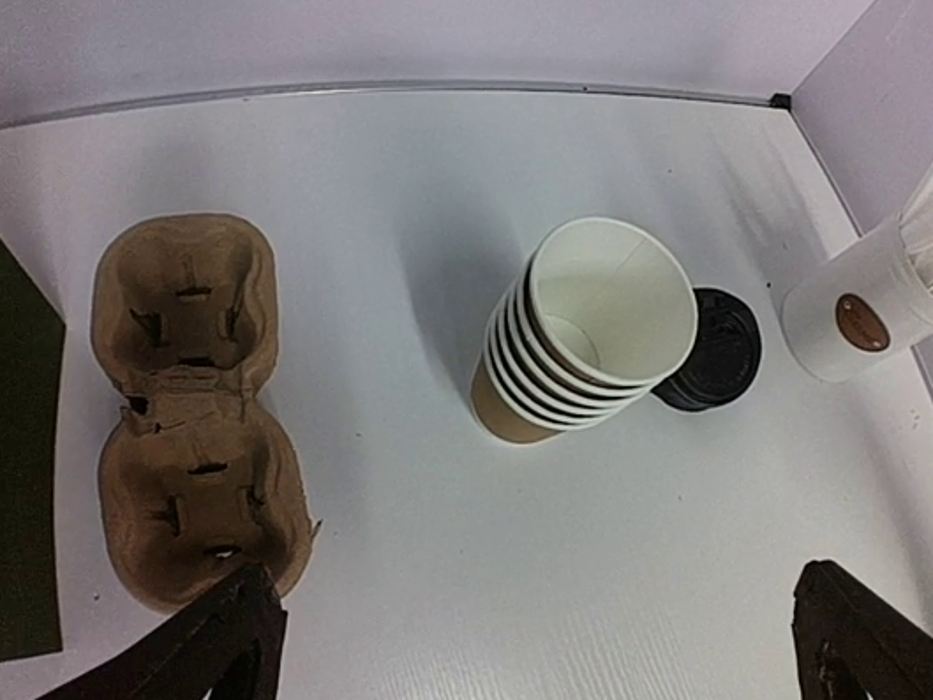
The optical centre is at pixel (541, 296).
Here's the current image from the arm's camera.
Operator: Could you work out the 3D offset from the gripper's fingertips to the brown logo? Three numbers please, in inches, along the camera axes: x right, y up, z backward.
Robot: (10.2, 1.2, -13.9)
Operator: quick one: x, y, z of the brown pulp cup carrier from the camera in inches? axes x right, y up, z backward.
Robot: (-7.4, -3.8, -11.2)
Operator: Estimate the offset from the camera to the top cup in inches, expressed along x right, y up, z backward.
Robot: (1.5, -0.1, -12.9)
